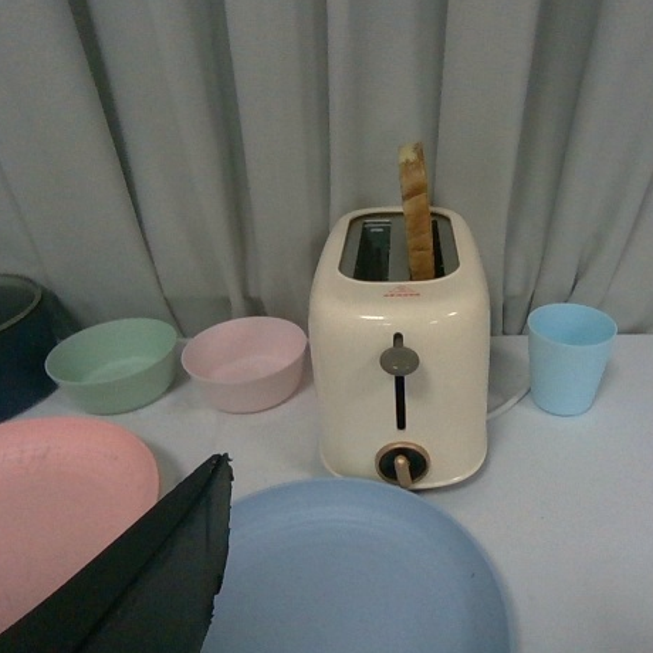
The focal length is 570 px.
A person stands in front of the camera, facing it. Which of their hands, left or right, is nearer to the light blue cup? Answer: left
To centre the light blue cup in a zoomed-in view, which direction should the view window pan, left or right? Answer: right
